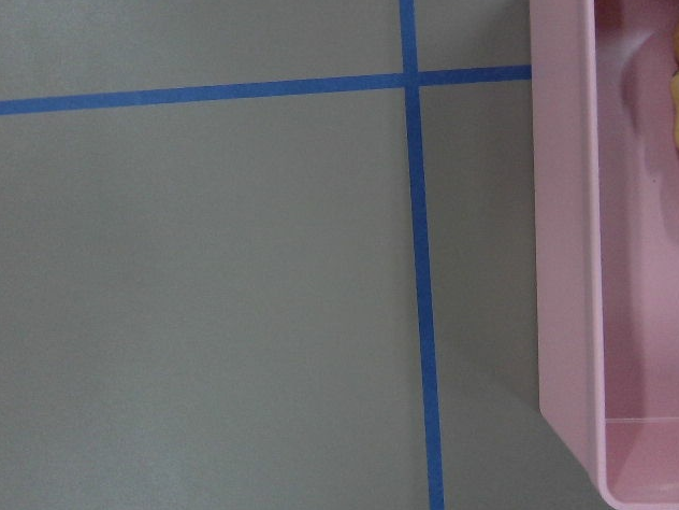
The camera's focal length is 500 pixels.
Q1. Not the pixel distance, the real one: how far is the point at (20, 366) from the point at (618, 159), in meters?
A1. 0.435 meters

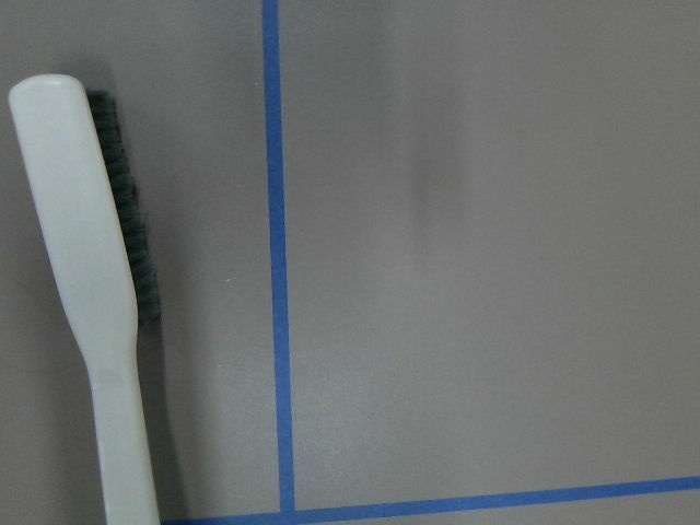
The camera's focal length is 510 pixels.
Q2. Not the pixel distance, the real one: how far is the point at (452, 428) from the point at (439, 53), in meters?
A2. 0.250 meters

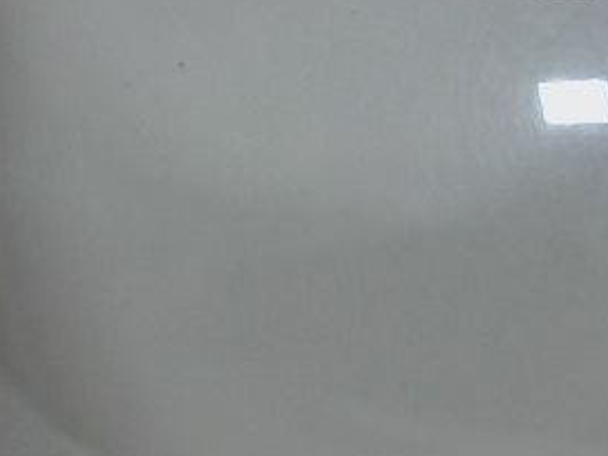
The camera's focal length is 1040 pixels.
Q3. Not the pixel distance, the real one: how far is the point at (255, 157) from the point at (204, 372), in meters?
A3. 0.052 meters

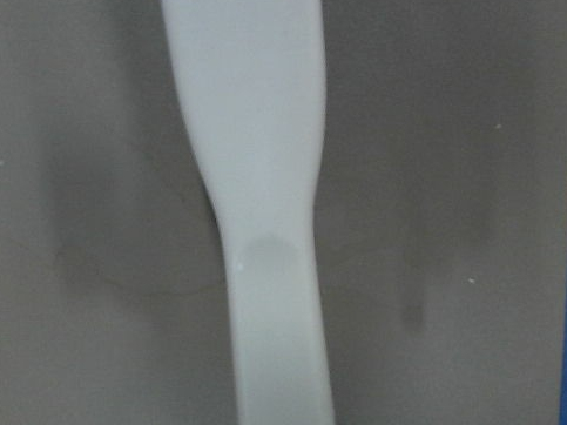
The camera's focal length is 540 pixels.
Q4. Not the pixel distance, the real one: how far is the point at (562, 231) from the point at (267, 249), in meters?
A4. 0.109 meters

